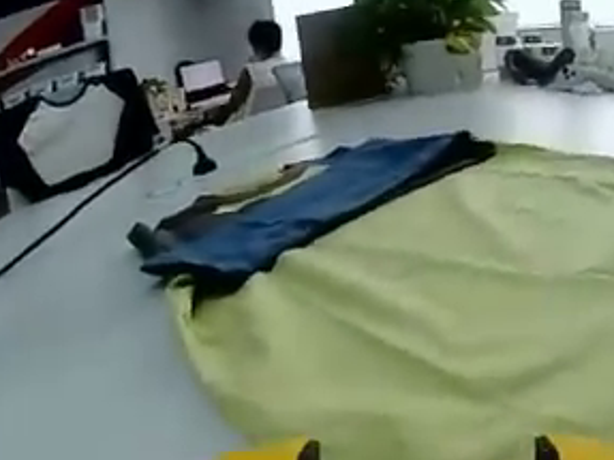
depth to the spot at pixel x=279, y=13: 421.6 cm
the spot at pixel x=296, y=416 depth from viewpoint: 15.9 cm
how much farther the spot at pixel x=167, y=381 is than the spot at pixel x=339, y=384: 3.1 cm
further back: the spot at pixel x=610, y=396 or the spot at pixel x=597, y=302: The spot at pixel x=597, y=302
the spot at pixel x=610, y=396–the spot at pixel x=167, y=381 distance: 18.9 cm
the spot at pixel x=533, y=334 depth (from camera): 16.4 cm
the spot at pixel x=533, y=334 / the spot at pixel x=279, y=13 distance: 463.8 cm
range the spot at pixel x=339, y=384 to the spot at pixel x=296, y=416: 2.2 cm
